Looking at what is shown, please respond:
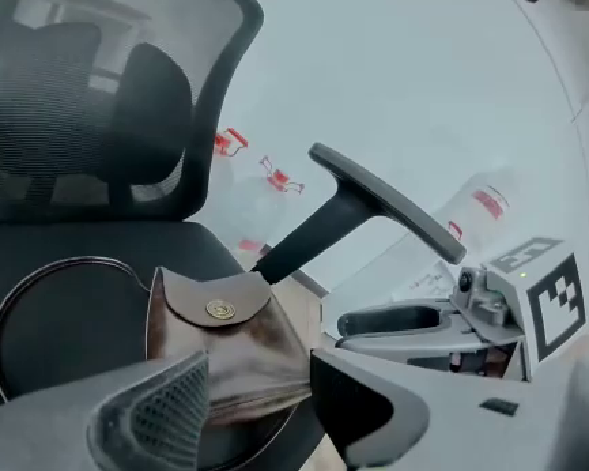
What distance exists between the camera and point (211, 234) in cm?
39.8

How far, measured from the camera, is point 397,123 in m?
0.820

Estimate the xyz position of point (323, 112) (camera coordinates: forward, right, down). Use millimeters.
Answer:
(801, 130, -509)

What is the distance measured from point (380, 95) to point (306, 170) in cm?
45.2

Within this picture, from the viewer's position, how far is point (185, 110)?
1.022 feet

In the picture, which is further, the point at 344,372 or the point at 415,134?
the point at 415,134

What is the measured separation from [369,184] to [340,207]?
0.055 metres

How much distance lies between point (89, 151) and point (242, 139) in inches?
22.15

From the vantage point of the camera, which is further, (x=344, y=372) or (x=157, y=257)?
(x=157, y=257)

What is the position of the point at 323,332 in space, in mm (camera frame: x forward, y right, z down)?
(1133, 180, 564)

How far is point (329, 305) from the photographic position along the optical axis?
1.240 metres

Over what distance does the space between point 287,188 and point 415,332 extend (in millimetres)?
768

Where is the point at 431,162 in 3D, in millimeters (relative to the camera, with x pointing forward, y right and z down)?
(892, 654, -346)

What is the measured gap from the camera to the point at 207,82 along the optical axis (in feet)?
1.074

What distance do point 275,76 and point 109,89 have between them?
704 mm

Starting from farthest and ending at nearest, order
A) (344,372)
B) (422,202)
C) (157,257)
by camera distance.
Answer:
(422,202)
(157,257)
(344,372)

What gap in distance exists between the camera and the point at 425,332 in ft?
0.418

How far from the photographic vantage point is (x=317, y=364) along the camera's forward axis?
3.82 inches

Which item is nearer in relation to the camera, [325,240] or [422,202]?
[325,240]

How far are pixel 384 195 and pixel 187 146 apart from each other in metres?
0.341

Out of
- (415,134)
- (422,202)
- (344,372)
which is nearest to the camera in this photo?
(344,372)

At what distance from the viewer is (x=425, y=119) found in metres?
0.805

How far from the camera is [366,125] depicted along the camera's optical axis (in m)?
0.827
